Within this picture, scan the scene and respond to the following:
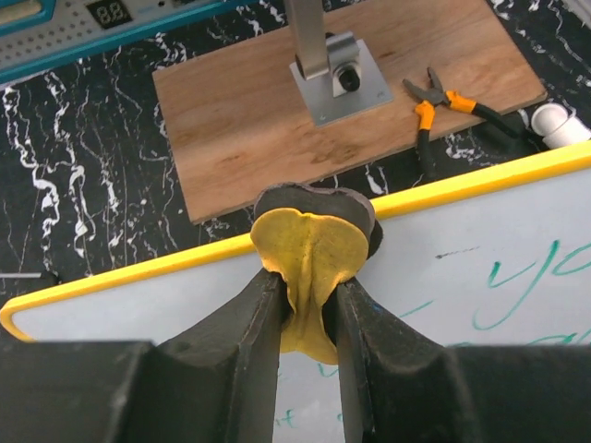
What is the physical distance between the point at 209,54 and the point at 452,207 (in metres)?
0.49

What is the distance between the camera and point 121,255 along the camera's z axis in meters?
0.46

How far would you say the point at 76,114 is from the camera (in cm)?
53.7

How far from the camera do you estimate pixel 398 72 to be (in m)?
0.48

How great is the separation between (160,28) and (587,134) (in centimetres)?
41.7

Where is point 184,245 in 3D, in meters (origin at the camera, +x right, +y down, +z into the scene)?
(-0.125, 0.027, 0.457)

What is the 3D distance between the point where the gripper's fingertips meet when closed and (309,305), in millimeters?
22

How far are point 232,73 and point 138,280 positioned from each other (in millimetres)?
399

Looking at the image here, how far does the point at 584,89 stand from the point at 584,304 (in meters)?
0.44

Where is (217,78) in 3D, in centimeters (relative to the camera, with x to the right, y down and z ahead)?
(-9.9, -18.2, 51.5)

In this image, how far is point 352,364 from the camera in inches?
3.31

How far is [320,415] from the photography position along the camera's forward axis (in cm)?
25.0

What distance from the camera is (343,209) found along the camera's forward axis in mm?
118

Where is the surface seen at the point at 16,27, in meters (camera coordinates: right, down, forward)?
(-0.122, -0.085, 0.178)

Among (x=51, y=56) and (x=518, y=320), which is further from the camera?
(x=51, y=56)

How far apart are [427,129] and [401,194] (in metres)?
0.35

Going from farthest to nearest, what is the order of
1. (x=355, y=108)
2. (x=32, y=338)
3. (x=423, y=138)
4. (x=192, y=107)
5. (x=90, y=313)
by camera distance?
(x=192, y=107), (x=355, y=108), (x=423, y=138), (x=32, y=338), (x=90, y=313)

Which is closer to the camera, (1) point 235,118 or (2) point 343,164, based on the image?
(2) point 343,164

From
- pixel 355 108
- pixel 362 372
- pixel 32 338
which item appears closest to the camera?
pixel 362 372

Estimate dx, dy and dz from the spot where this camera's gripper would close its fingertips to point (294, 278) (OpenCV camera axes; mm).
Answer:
(-5, -1, -24)

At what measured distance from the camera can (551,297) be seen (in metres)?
0.14

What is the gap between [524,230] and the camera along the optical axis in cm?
12.6

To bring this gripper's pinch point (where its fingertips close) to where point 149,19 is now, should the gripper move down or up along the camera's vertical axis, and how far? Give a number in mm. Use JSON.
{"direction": "up", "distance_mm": 118}

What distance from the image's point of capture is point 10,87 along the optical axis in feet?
1.86

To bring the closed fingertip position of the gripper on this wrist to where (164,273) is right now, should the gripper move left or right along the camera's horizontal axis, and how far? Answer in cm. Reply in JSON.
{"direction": "left", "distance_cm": 6.0}

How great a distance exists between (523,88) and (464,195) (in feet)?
1.41
